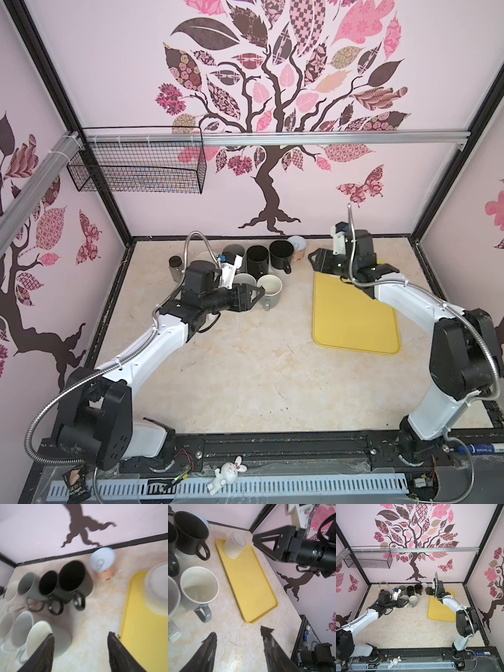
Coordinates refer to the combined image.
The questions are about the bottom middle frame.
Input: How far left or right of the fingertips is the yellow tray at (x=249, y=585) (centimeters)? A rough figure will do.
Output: 6 right
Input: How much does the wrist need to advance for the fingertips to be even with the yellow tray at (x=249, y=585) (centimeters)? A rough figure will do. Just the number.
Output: 34
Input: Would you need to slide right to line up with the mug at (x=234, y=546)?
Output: No.
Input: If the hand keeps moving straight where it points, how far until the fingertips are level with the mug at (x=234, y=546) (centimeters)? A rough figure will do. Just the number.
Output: 36
